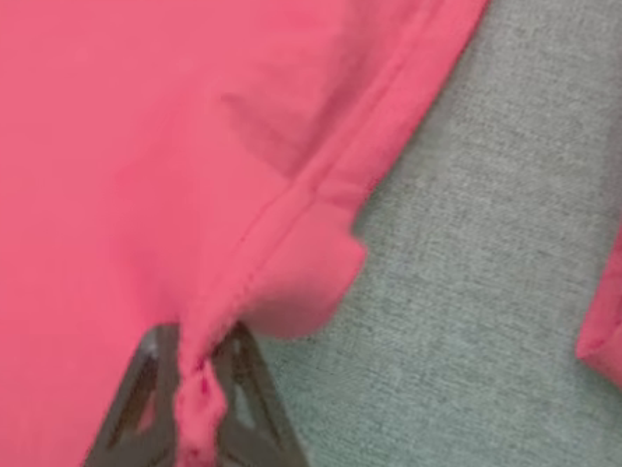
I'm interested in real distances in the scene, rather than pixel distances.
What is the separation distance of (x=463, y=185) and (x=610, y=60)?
61 mm

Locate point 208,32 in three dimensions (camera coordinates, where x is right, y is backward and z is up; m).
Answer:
(-0.030, -0.204, 0.058)

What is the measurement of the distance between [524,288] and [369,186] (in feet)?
0.152

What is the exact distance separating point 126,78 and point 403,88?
77mm

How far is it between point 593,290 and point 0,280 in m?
0.147

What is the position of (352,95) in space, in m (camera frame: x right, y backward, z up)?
(0.011, -0.198, 0.038)

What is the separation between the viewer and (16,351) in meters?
0.147

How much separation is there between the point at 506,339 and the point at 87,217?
0.355 ft

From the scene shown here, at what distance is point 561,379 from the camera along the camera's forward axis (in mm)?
175

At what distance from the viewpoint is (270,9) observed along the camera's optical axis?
20.9 centimetres

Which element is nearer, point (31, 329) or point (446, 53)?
point (31, 329)

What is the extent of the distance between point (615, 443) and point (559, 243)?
51 millimetres

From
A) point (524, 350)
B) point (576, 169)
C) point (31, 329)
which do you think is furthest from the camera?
point (576, 169)

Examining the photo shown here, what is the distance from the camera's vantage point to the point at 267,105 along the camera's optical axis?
0.608ft

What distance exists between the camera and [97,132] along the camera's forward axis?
0.602 feet

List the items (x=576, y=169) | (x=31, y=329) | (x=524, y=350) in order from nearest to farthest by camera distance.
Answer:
(x=31, y=329), (x=524, y=350), (x=576, y=169)

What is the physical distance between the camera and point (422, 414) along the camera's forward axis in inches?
6.65

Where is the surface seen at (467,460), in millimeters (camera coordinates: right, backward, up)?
(36, -166, -53)

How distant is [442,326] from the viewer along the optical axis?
0.178 meters

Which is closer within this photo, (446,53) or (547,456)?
(547,456)

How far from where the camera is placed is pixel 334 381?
17.0 centimetres

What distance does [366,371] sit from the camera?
172mm
